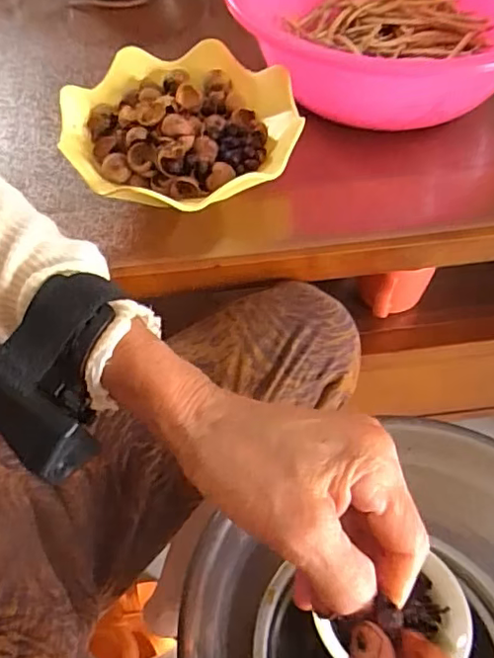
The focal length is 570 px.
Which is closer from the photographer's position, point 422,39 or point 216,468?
point 216,468

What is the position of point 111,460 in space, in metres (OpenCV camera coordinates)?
(-0.104, 0.101, 0.424)

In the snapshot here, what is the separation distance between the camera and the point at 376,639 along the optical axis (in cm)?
20.4

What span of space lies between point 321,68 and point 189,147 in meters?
0.127

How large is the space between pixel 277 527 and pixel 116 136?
0.386m

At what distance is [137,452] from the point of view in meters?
0.428

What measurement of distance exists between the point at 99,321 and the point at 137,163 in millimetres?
251

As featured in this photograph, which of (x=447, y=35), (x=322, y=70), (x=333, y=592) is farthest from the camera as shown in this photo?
(x=447, y=35)

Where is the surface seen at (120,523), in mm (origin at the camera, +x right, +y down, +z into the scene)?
(-96, 147, 420)

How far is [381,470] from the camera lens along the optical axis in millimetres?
217

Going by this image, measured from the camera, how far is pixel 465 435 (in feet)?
1.131

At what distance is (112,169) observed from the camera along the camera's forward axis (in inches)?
18.31

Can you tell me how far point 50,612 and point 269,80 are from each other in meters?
0.453

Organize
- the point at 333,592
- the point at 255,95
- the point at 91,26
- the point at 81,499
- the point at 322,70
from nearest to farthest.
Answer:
the point at 333,592
the point at 81,499
the point at 322,70
the point at 255,95
the point at 91,26

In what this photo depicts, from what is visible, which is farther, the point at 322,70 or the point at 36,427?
the point at 322,70

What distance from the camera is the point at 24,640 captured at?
300mm

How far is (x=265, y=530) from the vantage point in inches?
8.06

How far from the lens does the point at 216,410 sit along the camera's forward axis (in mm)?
230

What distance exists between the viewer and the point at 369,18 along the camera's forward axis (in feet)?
2.055

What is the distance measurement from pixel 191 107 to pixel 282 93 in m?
0.082

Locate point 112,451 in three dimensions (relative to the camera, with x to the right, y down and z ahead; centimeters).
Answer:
(-10.3, 9.4, 42.4)

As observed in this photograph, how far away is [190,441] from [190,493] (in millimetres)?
243

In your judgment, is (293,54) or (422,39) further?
(422,39)
